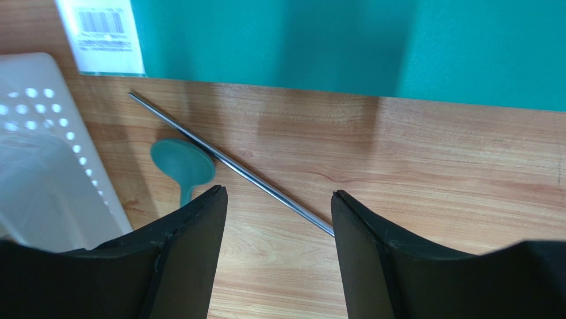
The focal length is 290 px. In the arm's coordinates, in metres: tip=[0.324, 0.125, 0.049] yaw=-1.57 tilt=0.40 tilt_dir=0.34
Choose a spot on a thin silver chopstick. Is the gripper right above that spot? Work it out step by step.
Thin silver chopstick: at (250, 176)
Going straight down, the gripper lands at: (286, 159)
Error right in the image ≈ -0.024 m
Error up in the image ≈ -0.014 m
Image right, in the arm's axes = (cos(yaw), sin(yaw)) = (cos(-1.57), sin(-1.57)) = (0.001, -1.000)
Image up, in the arm's axes = (-sin(yaw), cos(yaw)) = (1.000, 0.001)
Move = error right × image right + error up × image up = -0.024 × (0.001, -1.000) + (-0.014) × (1.000, 0.001) = (-0.014, 0.024) m
Target = tip + move = (0.324, 0.125) + (-0.014, 0.024) = (0.310, 0.149) m
Length of the move = √((-0.014)² + 0.024²) = 0.028 m
Lined up (within 0.02 m)? 0.028 ≥ 0.02, so no
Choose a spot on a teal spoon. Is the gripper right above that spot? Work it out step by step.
Teal spoon: at (179, 158)
Going straight down, the gripper lands at: (286, 159)
Error right in the image ≈ -0.064 m
Error up in the image ≈ 0.004 m
Image right, in the arm's axes = (cos(yaw), sin(yaw)) = (cos(-1.57), sin(-1.57)) = (0.001, -1.000)
Image up, in the arm's axes = (-sin(yaw), cos(yaw)) = (1.000, 0.001)
Move = error right × image right + error up × image up = -0.064 × (0.001, -1.000) + 0.004 × (1.000, 0.001) = (0.004, 0.064) m
Target = tip + move = (0.324, 0.125) + (0.004, 0.064) = (0.328, 0.189) m
Length of the move = √(0.004² + 0.064²) = 0.064 m
Lined up (within 0.02 m)? 0.064 ≥ 0.02, so no
